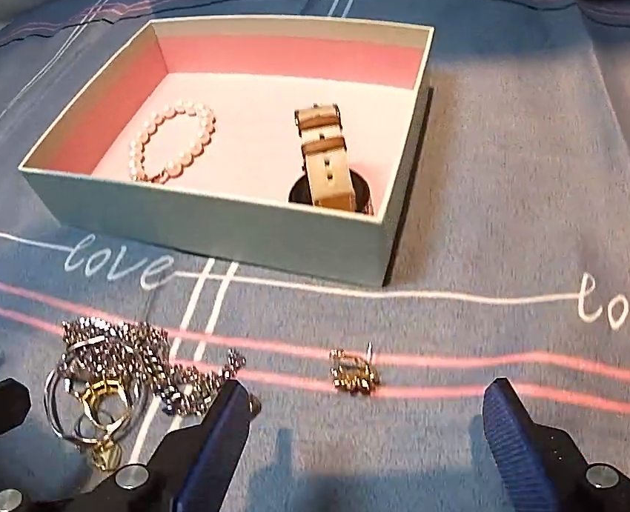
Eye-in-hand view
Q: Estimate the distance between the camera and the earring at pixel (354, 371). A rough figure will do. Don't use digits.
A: One hundred seventy-six millimetres
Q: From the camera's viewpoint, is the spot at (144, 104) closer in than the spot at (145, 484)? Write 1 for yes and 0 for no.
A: 0
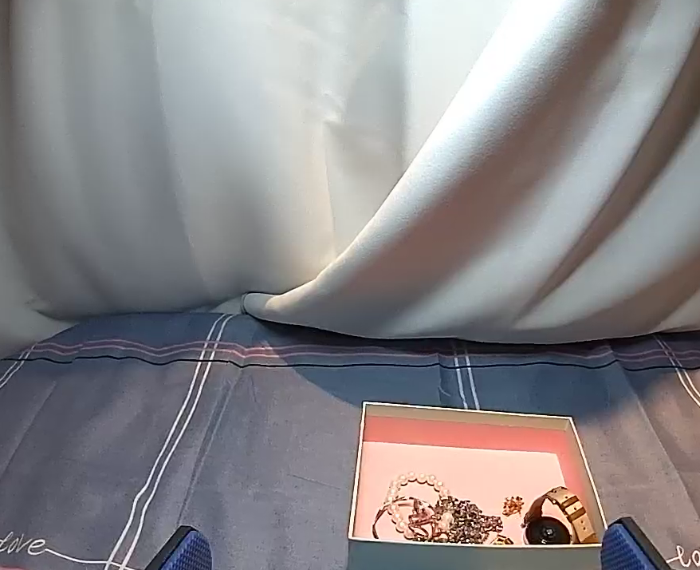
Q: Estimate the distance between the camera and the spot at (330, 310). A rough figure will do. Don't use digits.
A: Five hundred eleven millimetres
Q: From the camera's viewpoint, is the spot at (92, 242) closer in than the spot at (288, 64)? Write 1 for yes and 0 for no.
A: 0
